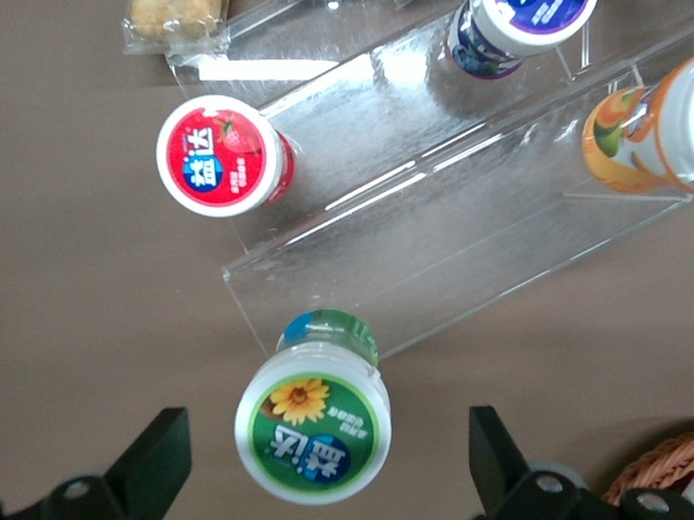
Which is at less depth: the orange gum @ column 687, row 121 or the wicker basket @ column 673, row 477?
the orange gum

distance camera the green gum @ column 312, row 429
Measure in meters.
0.165 meters

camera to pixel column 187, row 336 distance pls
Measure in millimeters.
403 millimeters

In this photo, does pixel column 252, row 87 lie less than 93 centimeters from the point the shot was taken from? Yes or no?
yes

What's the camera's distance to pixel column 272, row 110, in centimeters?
37.5 centimeters

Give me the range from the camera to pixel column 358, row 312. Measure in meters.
0.249 meters

